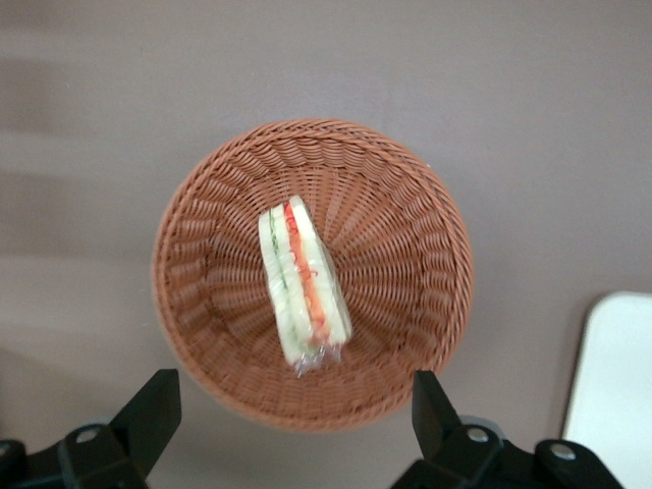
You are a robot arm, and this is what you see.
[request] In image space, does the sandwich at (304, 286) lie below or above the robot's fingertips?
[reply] above
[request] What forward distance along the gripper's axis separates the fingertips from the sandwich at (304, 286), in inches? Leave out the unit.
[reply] 5.9
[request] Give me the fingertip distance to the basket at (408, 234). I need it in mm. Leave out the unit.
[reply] 256
